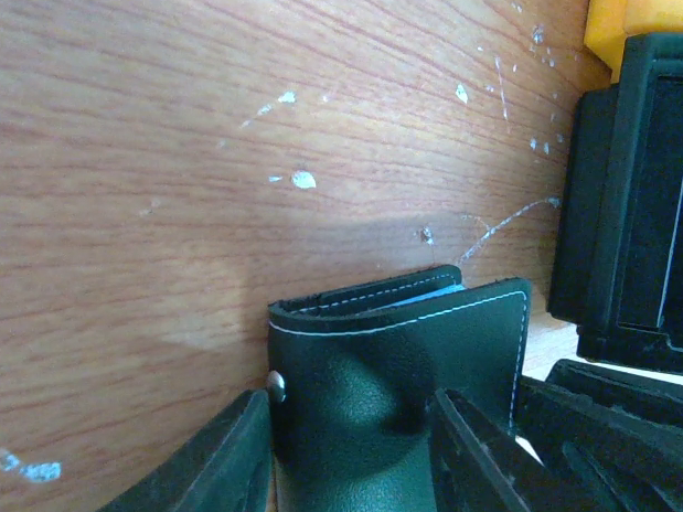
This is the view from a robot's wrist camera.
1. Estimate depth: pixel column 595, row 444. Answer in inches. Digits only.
4.0
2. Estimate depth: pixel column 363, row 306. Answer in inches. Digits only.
3.8
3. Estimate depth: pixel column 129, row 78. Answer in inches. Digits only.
2.5
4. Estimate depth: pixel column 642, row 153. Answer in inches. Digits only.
5.6
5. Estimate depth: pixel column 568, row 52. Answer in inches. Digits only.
6.1
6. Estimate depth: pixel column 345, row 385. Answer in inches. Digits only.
3.2
